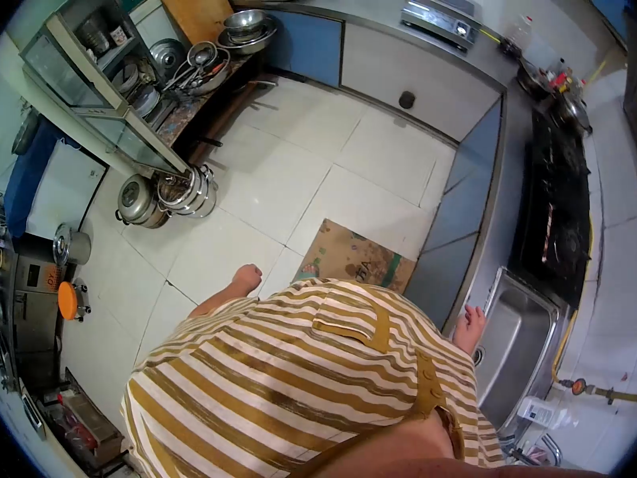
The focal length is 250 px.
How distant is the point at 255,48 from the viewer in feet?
3.616

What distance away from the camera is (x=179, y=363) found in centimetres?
14.3

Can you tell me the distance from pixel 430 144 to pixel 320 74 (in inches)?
36.27

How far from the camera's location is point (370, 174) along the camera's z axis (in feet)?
4.849

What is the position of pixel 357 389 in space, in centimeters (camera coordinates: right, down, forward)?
(2.8, 11.2, 15.6)

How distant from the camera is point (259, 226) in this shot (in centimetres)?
144.7

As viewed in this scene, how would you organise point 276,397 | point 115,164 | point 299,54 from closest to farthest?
point 276,397 → point 115,164 → point 299,54

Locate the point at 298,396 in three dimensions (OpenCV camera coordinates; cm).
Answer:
(-1.4, 10.8, 14.4)

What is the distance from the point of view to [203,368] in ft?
0.483

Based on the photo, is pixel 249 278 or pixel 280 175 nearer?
pixel 249 278

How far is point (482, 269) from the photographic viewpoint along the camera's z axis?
622mm

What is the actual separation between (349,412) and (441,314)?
67.6 centimetres

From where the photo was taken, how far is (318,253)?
137.0 centimetres

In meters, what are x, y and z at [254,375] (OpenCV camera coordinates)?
(-0.046, 0.099, 0.154)

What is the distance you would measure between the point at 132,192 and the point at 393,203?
1602mm

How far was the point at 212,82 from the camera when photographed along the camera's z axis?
100.9 centimetres

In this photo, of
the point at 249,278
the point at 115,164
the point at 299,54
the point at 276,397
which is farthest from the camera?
the point at 299,54

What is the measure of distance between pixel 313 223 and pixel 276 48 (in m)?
1.226

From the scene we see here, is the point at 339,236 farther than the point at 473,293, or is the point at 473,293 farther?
the point at 339,236

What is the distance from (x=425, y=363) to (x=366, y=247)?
3.800ft

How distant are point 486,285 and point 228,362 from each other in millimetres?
731

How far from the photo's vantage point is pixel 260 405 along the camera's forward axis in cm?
13.1
